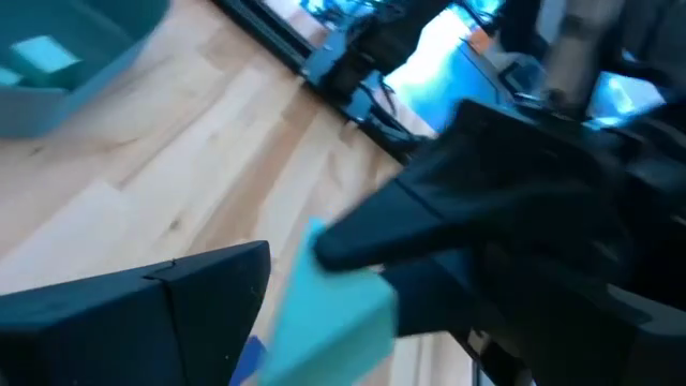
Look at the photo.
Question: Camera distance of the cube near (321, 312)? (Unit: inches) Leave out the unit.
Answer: 3.5

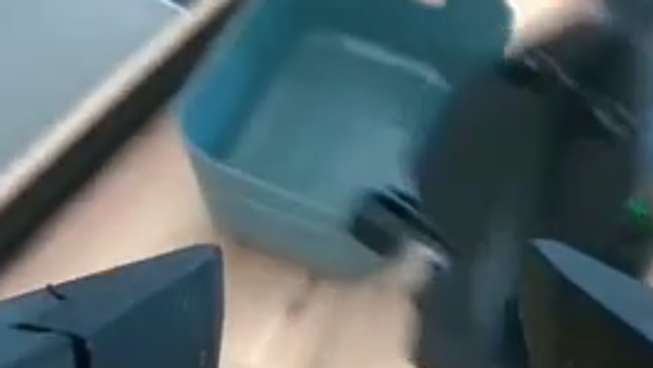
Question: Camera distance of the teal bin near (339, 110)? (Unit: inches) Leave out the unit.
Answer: 20.5

